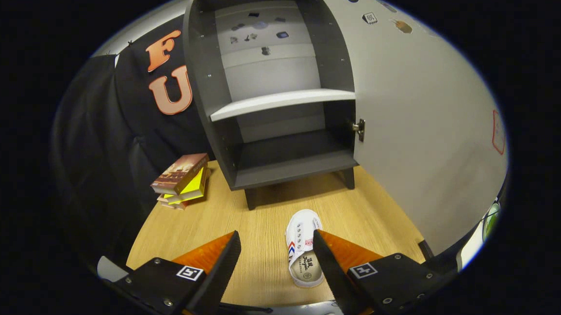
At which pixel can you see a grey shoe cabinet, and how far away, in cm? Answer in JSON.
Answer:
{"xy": [277, 133], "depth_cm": 69.2}

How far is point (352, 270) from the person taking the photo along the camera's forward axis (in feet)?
0.199

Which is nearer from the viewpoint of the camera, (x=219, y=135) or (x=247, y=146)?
(x=219, y=135)

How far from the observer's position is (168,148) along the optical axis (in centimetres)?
85.2

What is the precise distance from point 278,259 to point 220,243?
0.902 ft

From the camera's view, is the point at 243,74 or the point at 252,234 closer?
the point at 252,234

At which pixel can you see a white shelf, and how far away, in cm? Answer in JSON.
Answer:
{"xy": [283, 102], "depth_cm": 32.8}

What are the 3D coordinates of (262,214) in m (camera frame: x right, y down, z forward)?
(-0.054, 0.199, 0.455)

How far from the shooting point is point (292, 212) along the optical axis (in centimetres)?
44.6

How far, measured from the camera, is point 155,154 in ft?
2.620

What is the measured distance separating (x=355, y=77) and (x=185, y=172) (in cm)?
65.6

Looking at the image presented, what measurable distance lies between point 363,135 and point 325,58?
32.8 cm

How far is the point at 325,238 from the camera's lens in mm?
120

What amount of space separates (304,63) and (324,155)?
412mm

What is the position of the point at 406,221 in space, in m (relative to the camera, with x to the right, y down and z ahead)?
(0.363, 0.199, 0.309)

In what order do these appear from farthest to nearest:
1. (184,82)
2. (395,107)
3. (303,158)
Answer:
(184,82) > (303,158) > (395,107)

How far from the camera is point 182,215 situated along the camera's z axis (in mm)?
477

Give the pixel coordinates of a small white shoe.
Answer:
(304, 247)

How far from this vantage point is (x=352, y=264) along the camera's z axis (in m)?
0.072

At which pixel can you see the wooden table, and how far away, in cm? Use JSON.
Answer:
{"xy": [234, 215], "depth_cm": 46.4}

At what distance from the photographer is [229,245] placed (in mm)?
109
